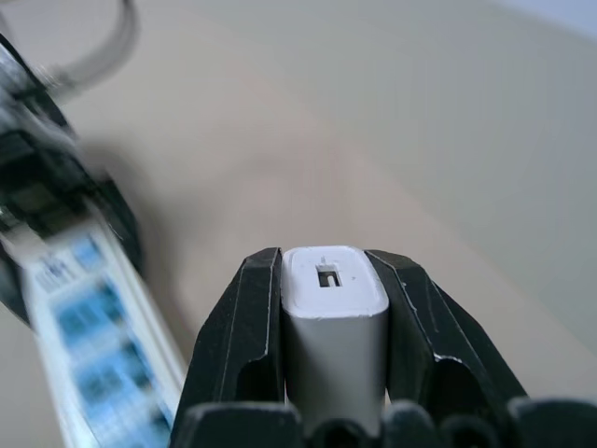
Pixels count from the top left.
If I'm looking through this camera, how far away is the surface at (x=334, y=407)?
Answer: about 0.076 m
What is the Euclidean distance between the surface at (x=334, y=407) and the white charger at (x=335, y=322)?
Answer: about 0.021 m
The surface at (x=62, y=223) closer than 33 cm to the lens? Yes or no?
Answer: yes
